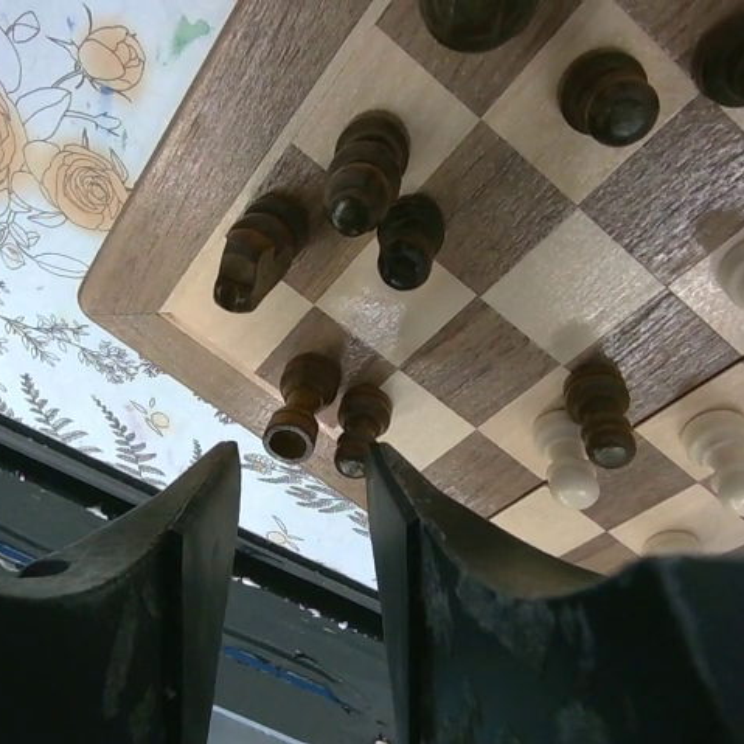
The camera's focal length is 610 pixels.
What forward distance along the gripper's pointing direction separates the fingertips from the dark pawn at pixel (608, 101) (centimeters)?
2.0 cm
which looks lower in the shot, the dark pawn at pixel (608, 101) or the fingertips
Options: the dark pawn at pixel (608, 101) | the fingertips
the fingertips
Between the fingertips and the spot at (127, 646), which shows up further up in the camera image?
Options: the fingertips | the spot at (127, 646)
the fingertips
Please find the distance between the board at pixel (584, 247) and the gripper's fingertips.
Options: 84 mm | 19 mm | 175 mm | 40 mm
84 mm
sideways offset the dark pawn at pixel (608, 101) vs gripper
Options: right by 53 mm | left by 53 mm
right by 53 mm
